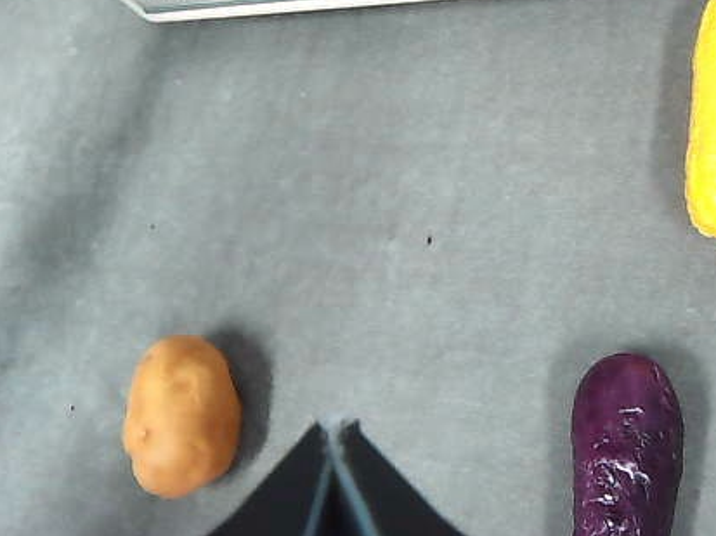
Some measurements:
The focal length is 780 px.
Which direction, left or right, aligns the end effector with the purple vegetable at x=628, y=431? Right
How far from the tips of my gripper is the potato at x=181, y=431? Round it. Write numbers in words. Twelve inches
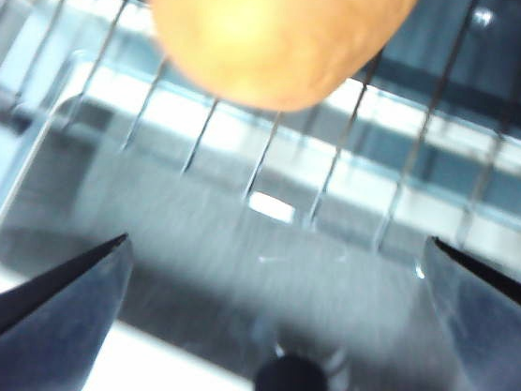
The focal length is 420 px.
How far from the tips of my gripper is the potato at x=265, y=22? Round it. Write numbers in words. Three inches
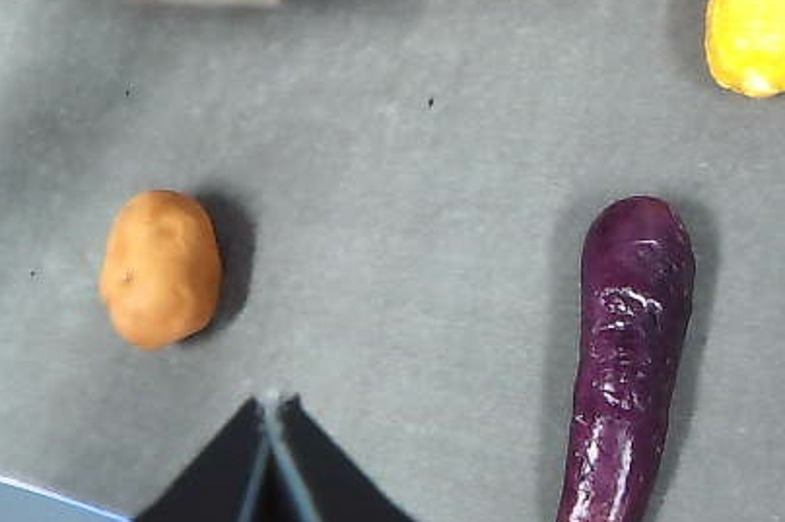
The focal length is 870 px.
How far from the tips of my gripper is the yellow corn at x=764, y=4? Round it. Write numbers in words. Thirteen inches
